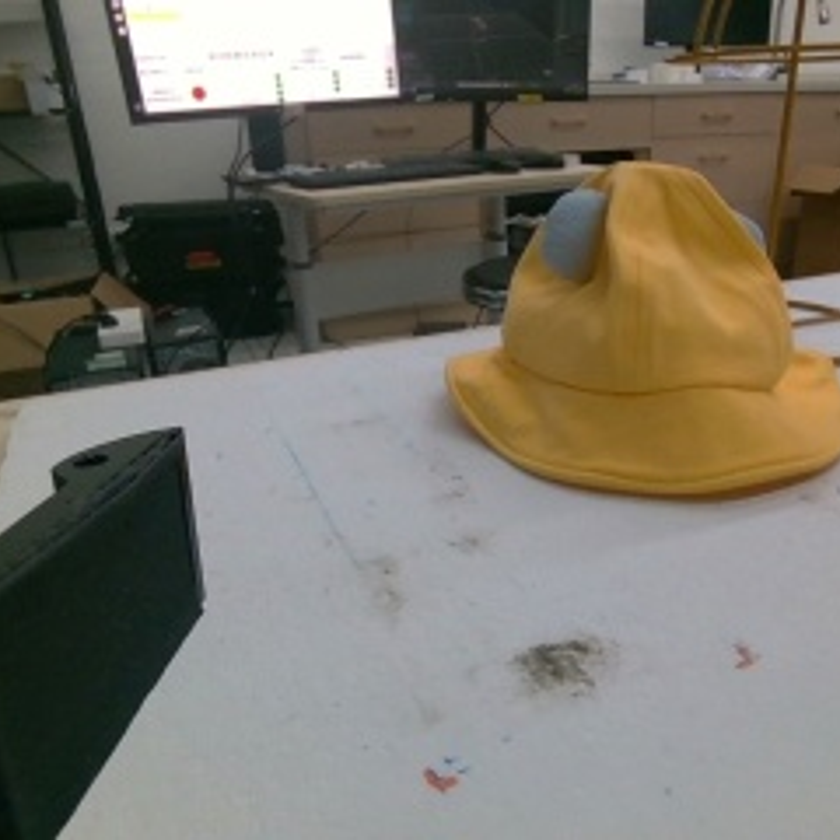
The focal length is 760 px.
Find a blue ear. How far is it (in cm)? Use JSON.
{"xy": [579, 215], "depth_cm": 35.0}
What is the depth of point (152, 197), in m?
2.869
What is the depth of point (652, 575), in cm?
26.6
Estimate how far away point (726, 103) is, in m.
2.951
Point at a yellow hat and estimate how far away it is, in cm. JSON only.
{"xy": [649, 393], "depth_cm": 32.0}
